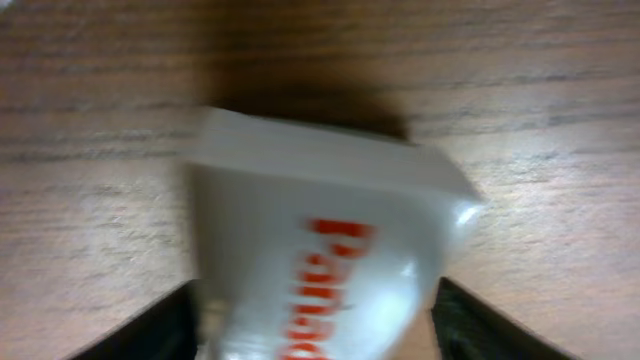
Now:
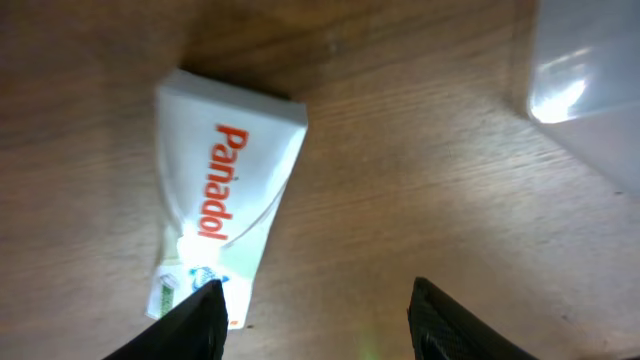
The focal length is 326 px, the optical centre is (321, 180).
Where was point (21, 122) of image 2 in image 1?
[99, 122]
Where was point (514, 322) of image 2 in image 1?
out of view
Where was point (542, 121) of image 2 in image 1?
out of view
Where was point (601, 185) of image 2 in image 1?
out of view
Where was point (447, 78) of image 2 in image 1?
out of view
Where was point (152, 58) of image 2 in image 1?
[380, 60]
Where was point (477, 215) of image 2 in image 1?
out of view
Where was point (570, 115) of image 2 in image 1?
out of view
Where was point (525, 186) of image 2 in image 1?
out of view
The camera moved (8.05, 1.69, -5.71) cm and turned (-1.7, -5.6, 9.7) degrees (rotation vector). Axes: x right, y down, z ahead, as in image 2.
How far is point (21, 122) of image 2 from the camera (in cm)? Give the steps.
Match in image 1: (99, 122)
Lens distortion: small
Corrected for the turn = (99, 122) rotated by (1.7, 5.6, -9.7) degrees = (135, 149)
Shift in x = 135 - 21 = 114 px
Pixels from centre = 135 - 321 = -186 px
Depth = (focal length · move right - pixels from centre · move ahead) / shift = (326 · 8.05 - (-186) · (-5.71)) / 114 = (2624.3 - 1062.06) / 114 = 1562.24 / 114 = 13.7 cm
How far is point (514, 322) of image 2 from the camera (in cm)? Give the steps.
Match in image 1: out of view, so can't triangulate
Depth by eye ≈ 24.4 cm
